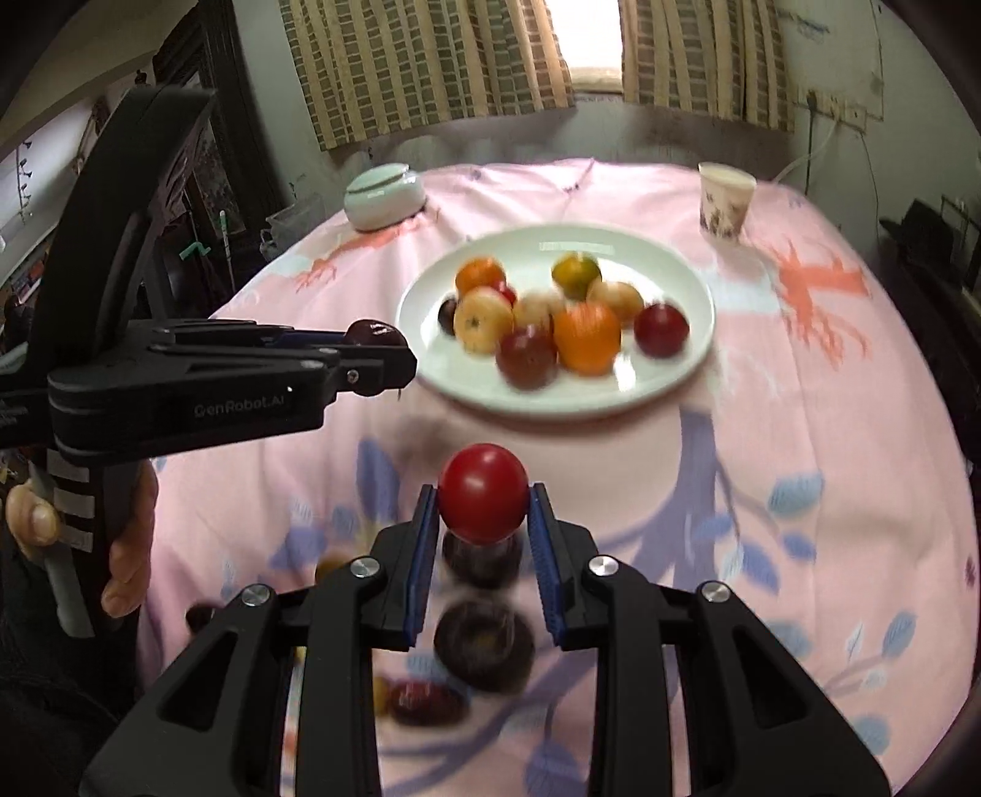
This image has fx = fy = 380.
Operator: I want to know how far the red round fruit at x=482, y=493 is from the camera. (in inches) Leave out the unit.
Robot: 4.4
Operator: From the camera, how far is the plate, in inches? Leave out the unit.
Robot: 12.0
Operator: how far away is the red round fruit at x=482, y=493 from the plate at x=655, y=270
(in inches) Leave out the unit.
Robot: 11.4
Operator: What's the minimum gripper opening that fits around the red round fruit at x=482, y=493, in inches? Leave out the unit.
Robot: 1.1
